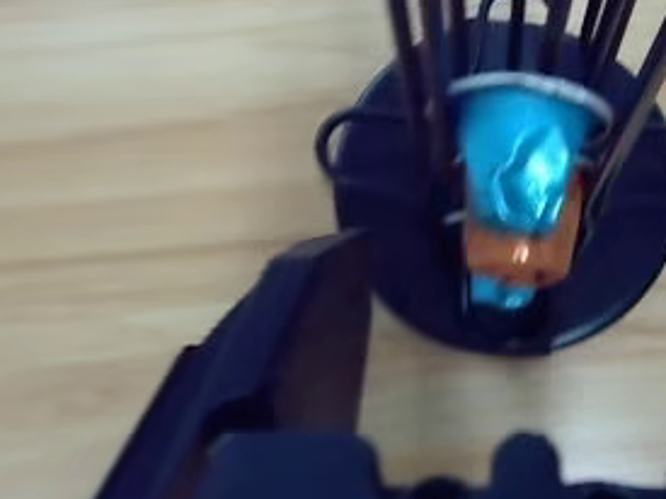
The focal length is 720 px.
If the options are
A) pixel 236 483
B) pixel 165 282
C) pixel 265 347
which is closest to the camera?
pixel 236 483

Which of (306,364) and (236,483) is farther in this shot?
(306,364)

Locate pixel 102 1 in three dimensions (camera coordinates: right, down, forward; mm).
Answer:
(-73, -82, 269)

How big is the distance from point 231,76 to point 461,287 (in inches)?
4.21

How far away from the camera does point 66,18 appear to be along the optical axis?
0.269 meters

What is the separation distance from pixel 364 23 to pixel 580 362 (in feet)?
0.442

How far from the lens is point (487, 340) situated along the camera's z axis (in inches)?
8.17

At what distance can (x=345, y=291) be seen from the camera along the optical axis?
0.105 m

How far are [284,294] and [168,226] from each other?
0.159m

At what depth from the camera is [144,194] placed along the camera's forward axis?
248 millimetres

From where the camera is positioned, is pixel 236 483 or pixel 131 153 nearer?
pixel 236 483

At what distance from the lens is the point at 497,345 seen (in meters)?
0.207

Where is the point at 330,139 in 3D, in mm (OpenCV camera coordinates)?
(0, -33, 227)

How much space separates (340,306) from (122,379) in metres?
0.147

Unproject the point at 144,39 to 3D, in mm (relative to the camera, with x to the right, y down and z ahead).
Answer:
(-59, -69, 263)

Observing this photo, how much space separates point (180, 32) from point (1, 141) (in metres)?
0.065

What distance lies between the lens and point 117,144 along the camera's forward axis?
0.835 ft

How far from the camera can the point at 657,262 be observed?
20.5cm

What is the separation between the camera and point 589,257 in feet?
0.678

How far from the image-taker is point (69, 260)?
0.247 metres

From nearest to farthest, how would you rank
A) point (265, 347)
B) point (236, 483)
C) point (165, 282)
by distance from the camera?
point (236, 483)
point (265, 347)
point (165, 282)

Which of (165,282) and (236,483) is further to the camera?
(165,282)

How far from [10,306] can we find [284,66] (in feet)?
0.362
